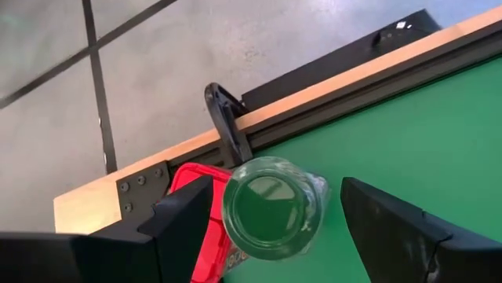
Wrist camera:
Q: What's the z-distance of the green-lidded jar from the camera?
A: 10.8 cm
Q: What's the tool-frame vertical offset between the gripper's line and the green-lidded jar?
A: Down 0.2 cm
